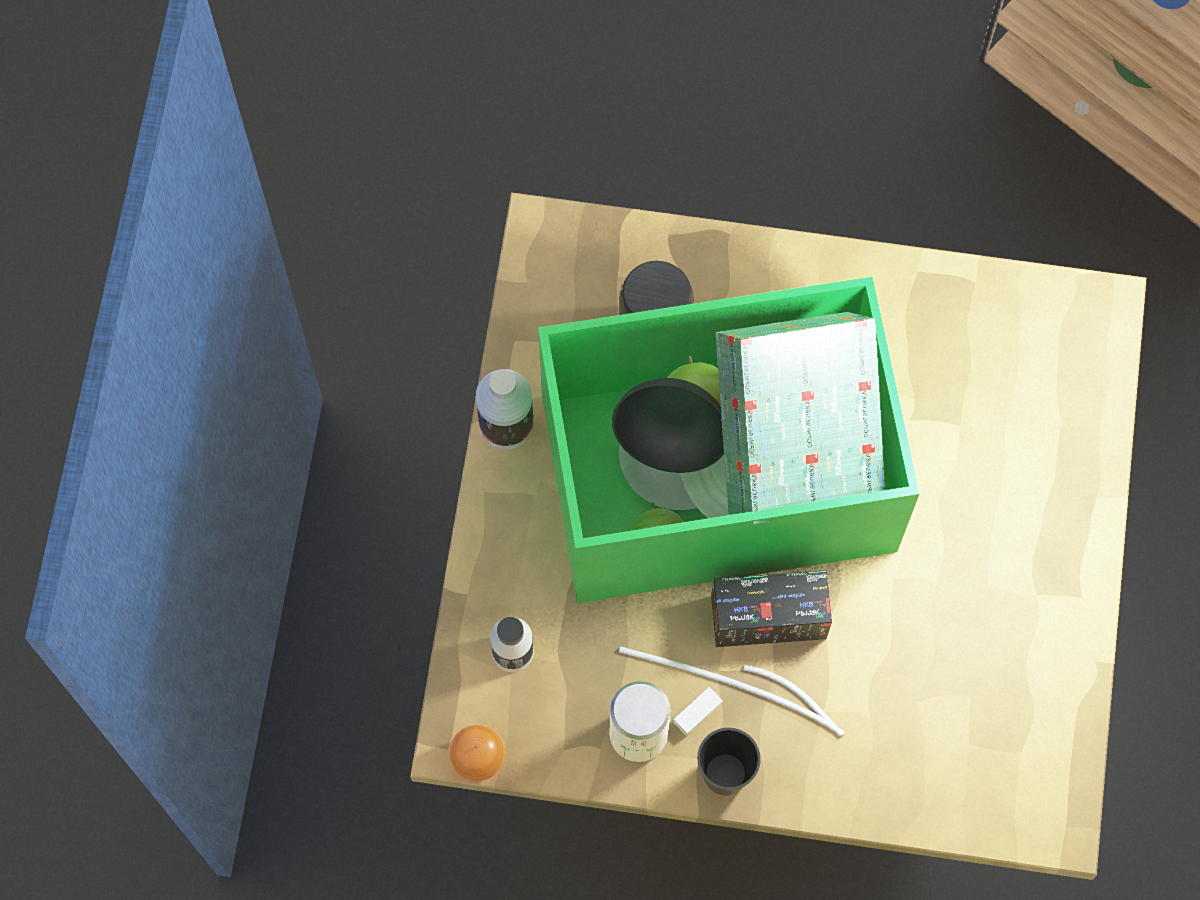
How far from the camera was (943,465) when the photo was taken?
304.7 centimetres

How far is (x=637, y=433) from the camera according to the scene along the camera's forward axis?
9.537 feet

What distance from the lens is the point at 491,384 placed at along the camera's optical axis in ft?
9.603

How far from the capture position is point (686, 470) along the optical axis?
290.2 cm

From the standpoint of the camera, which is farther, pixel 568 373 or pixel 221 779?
pixel 221 779

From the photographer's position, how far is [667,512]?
296.6 cm

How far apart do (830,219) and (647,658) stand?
53.27 inches

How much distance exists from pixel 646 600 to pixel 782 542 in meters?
0.193

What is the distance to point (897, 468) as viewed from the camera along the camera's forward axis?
2.866m

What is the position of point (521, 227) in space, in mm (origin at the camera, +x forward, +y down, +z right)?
(3147, -272, -96)

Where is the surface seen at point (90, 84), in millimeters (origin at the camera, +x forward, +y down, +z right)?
(4206, -597, -832)

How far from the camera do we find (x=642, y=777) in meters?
2.924

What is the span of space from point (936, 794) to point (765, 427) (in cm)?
48.0

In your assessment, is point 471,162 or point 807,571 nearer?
point 807,571

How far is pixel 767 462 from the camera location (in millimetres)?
2794

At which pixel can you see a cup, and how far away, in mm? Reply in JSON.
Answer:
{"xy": [728, 760], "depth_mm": 2927}

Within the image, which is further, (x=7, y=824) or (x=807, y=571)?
(x=7, y=824)

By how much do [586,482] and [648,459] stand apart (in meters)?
0.148
